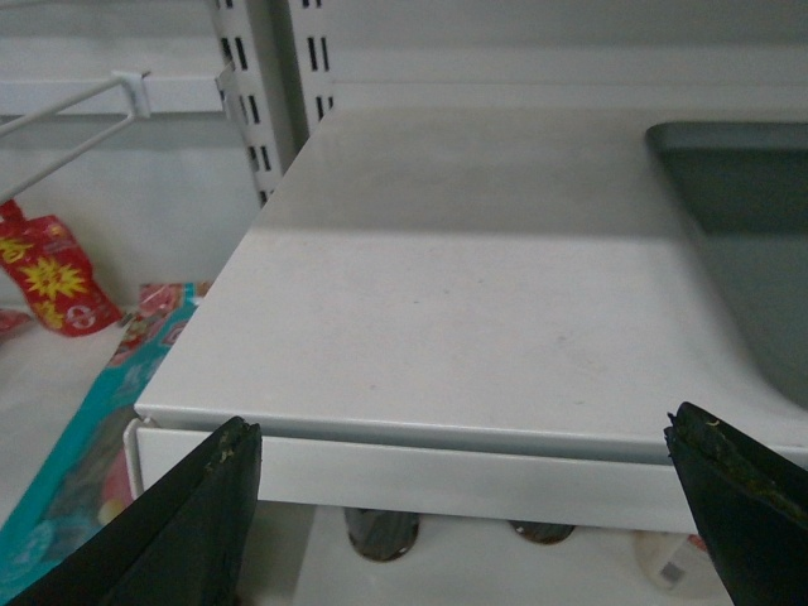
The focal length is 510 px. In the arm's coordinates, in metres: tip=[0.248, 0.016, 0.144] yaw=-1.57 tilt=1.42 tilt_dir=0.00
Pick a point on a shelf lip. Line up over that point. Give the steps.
Shelf lip: pixel (417, 474)
Spot straight below the gripper: (452, 598)
Offset right in the picture ≈ -0.010 m
Offset up in the picture ≈ 0.050 m
Picture right, in the arm's axes = (cos(yaw), sin(yaw)) = (cos(-1.57), sin(-1.57)) = (0.001, -1.000)
Picture up, in the arm's axes = (-sin(yaw), cos(yaw)) = (1.000, 0.001)
Move = offset right × picture right + offset up × picture up = -0.010 × (0.001, -1.000) + 0.050 × (1.000, 0.001) = (0.050, 0.010) m
Goal = tip + move = (0.248, 0.016) + (0.050, 0.010) = (0.298, 0.026) m
Length of the move = √(0.050² + 0.010²) = 0.051 m
Lined up before the move (within 0.02 m)? 0.051 ≥ 0.02, so no
